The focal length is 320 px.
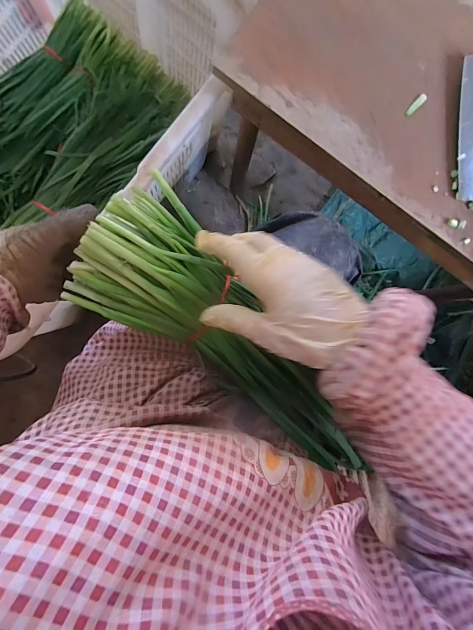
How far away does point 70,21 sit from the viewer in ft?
2.103

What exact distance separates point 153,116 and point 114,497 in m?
0.695

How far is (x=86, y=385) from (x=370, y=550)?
0.302 meters

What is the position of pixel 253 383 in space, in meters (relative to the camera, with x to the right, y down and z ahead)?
(0.017, 0.071, 0.334)

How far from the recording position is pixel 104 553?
13.0cm

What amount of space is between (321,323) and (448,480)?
130mm

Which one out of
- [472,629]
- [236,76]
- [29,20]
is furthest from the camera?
[29,20]

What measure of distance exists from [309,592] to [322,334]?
0.454 feet

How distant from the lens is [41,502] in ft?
0.422

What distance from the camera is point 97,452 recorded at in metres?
0.157

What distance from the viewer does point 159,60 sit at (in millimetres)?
685

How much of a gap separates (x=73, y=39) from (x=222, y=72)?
46.5 cm

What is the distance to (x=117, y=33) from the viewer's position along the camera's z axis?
650mm

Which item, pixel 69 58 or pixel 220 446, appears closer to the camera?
pixel 220 446

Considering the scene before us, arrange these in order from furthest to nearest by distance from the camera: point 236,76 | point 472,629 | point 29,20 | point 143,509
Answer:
point 29,20
point 236,76
point 472,629
point 143,509

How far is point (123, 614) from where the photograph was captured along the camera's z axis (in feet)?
0.426

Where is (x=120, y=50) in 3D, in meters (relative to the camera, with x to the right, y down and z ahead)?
(-0.235, -0.538, 0.653)

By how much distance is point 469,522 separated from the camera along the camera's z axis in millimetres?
208

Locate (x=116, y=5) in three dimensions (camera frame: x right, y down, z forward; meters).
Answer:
(-0.233, -0.602, 0.625)

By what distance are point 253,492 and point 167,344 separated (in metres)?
0.221

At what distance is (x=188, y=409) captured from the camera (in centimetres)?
27.6

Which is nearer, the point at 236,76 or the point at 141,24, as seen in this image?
the point at 236,76

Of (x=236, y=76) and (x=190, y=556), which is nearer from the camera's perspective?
(x=190, y=556)
